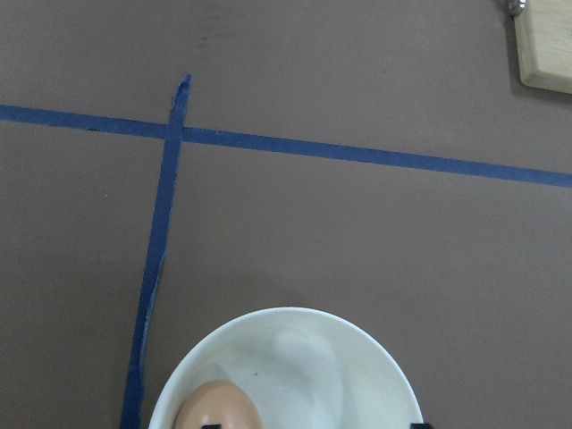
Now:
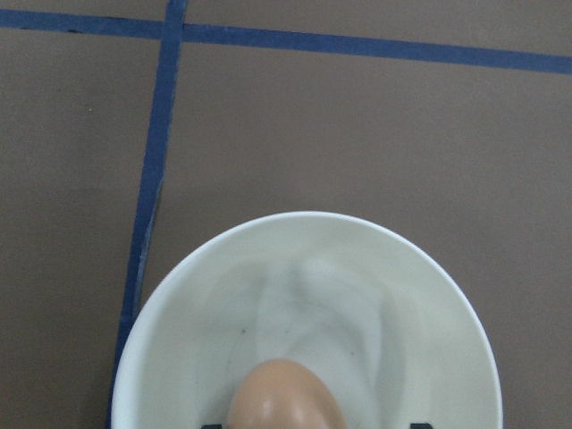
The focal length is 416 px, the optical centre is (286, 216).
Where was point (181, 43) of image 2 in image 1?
[181, 142]
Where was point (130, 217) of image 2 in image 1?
[137, 285]
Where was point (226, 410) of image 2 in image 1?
out of view
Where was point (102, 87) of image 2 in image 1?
[116, 176]
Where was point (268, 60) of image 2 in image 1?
[250, 158]
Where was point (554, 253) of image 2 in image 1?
[465, 315]
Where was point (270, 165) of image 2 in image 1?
[250, 243]
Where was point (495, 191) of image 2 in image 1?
[422, 266]
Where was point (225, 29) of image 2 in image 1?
[217, 132]
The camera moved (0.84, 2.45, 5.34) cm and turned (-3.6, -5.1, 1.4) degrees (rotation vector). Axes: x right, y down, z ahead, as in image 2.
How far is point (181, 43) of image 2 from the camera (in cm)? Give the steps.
In image 1: (181, 142)
Lens distortion: small
With the camera's turn undone = (181, 142) rotated by (3.6, 5.1, -1.4) degrees = (216, 118)
Shift in y = 118 - 43 = 75 px
Pixels from centre = 118 - 216 = -98 px
Depth = (focal length * move down - pixels from centre * move ahead) / shift = (416 * 2.45 - (-98) * 5.34) / 75 = (1019.2 - (-523.32)) / 75 = 1542.52 / 75 = 20.6 cm
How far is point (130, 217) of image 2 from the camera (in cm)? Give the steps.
In image 1: (137, 285)
Lens distortion: small
With the camera's turn undone = (137, 285) rotated by (3.6, 5.1, -1.4) degrees = (180, 260)
Shift in x = 180 - 130 = 50 px
Pixels from centre = 180 - 286 = -106 px
Depth = (focal length * move right - pixels from centre * move ahead) / shift = (416 * 0.84 - (-106) * 5.34) / 50 = (349.44 - (-566.04)) / 50 = 915.48 / 50 = 18.3 cm
